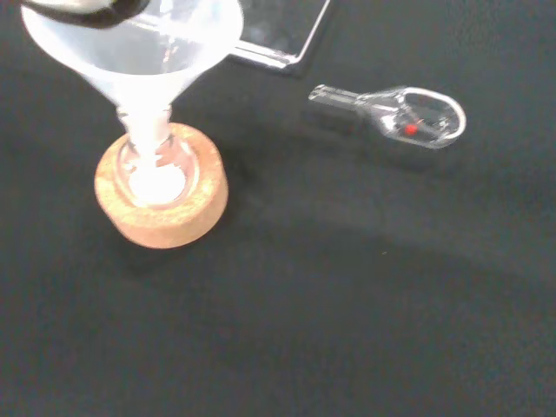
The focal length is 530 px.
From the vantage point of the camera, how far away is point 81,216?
1.157 ft

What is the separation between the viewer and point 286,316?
319 mm

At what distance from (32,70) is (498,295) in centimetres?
36.9

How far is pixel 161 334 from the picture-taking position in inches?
12.44

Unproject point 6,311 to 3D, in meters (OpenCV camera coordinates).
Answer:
(-0.166, 0.062, 0.325)

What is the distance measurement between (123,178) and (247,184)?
82 millimetres

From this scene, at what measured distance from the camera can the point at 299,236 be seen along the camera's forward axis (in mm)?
343

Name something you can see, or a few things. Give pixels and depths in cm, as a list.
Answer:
- small flask [155,173]: 31.3 cm

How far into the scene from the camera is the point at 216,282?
1.082 feet

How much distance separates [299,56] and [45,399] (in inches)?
11.43

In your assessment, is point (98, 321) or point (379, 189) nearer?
point (98, 321)

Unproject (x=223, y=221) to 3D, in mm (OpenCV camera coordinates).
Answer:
(-37, 8, 349)

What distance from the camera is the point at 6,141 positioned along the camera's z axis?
1.251ft

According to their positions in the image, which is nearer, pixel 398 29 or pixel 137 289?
pixel 137 289

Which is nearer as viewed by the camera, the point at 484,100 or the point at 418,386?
the point at 418,386

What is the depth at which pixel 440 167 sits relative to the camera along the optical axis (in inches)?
14.34

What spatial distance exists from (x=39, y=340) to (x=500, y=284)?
0.913 feet

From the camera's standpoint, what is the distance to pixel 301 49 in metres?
0.41
